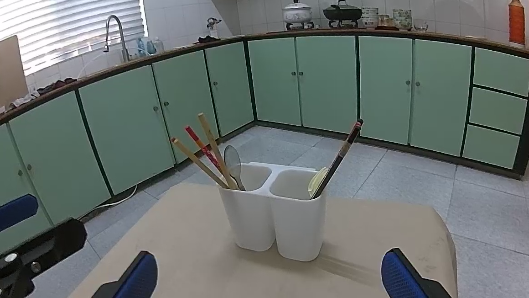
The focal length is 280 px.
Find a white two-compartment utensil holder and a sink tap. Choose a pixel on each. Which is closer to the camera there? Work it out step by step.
White two-compartment utensil holder: at (275, 205), depth ≈ 36.0 cm
Sink tap: at (126, 55), depth ≈ 171.6 cm
Depths: 36.0 < 171.6
Closer to the camera: white two-compartment utensil holder
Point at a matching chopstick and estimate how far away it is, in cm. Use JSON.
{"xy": [315, 193], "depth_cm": 34.9}
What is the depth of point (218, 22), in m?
2.311
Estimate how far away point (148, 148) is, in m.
1.623
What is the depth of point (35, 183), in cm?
110.0
